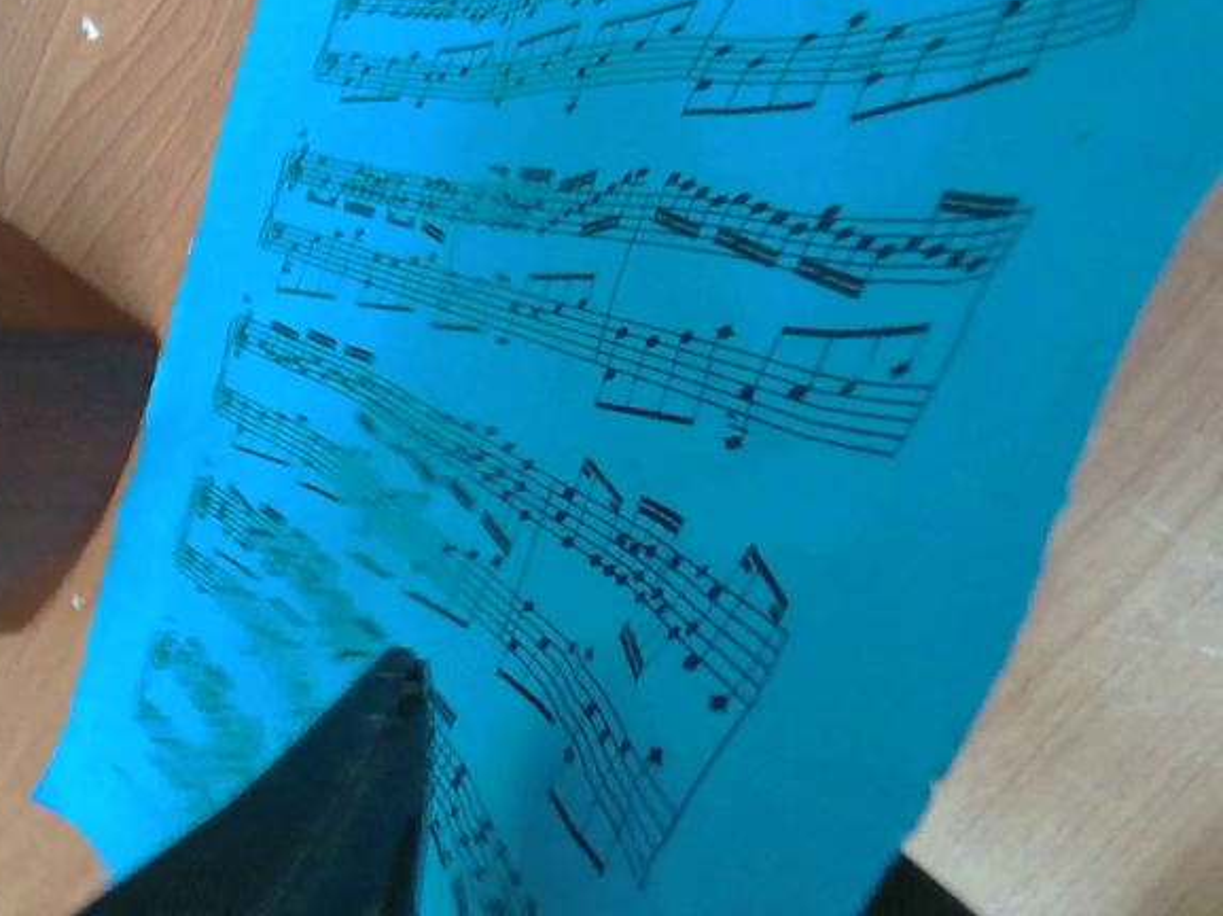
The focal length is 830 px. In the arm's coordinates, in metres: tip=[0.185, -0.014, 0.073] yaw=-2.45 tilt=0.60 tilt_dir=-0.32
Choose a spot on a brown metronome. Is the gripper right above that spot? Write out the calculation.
Brown metronome: at (9, 376)
Spot straight below the gripper: (680, 575)
Offset right in the picture: about -0.134 m
Offset up in the picture: about 0.041 m
Picture right, in the arm's axes = (cos(yaw), sin(yaw)) = (cos(-2.45), sin(-2.45)) = (-0.770, -0.638)
Picture up, in the arm's axes = (-sin(yaw), cos(yaw)) = (0.638, -0.770)
Move = offset right * picture right + offset up * picture up = -0.134 * (-0.770, -0.638) + 0.041 * (0.638, -0.770) = (0.129, 0.054) m
Goal = tip + move = (0.185, -0.014) + (0.129, 0.054) = (0.314, 0.040) m
Length of the move = sqrt(0.129^2 + 0.054^2) = 0.140 m
Lined up (within 0.02 m)? 0.140 >= 0.02, so no
